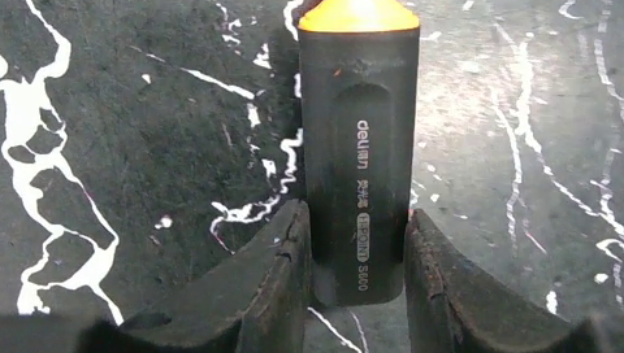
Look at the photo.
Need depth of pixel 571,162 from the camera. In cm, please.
About 16.3 cm
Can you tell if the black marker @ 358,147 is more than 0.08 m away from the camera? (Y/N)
Y
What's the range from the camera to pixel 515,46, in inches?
About 5.9 in
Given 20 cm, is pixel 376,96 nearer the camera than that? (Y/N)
Y
